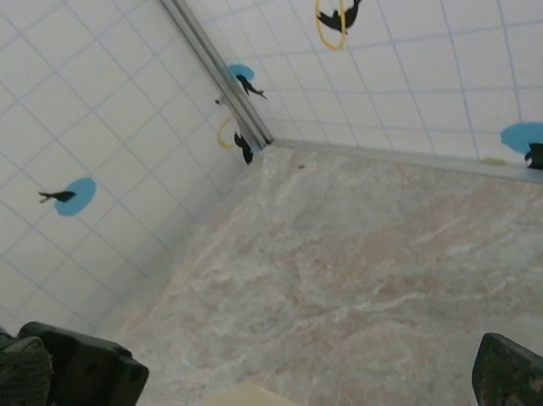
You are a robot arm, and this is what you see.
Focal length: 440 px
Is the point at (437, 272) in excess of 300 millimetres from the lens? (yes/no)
yes

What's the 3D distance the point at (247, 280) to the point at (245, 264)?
36 millimetres

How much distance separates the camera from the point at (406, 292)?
539 millimetres

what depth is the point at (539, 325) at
440 millimetres

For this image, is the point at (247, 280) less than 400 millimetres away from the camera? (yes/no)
no

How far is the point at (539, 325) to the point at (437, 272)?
121 millimetres

